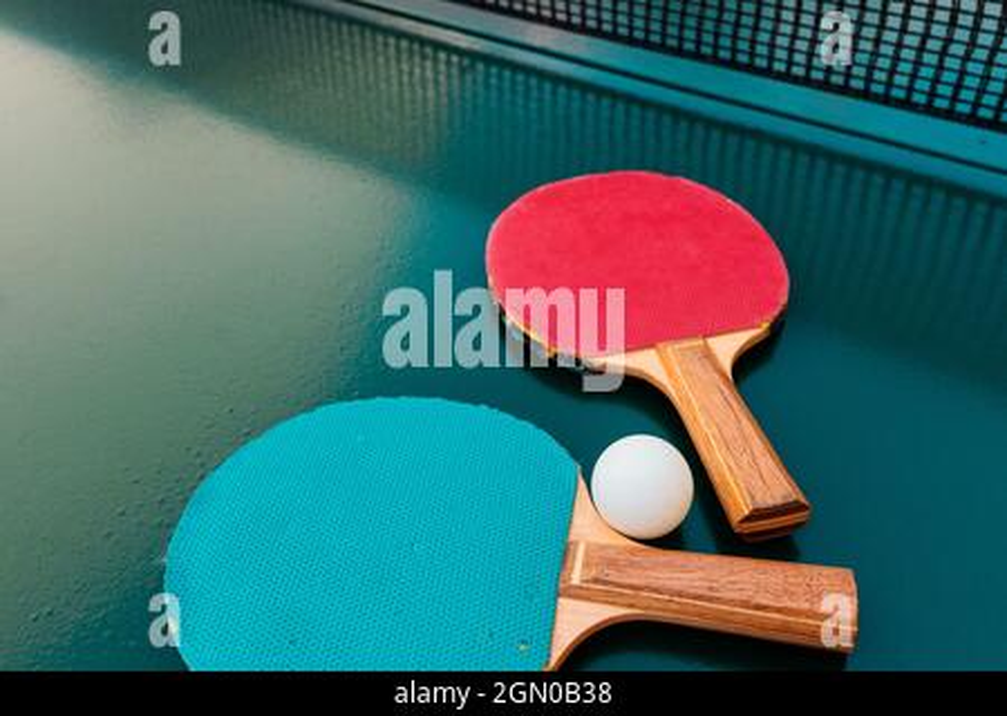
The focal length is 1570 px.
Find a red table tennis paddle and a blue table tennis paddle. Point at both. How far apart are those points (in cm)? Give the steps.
Red table tennis paddle: at (665, 312), depth ≈ 69.1 cm
Blue table tennis paddle: at (441, 553), depth ≈ 59.9 cm
Gap across the image ≈ 13.4 cm
Depth gap = 69.1 − 59.9 = 9.2 cm
Total distance = √(gap across the image² + depth gap²) = √(13.4² + 9.2²) = 16.3 cm
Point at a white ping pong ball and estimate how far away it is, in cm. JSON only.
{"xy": [643, 486], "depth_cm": 58.7}
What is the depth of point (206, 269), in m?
0.770
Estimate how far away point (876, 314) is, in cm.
73.3
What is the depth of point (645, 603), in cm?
57.5
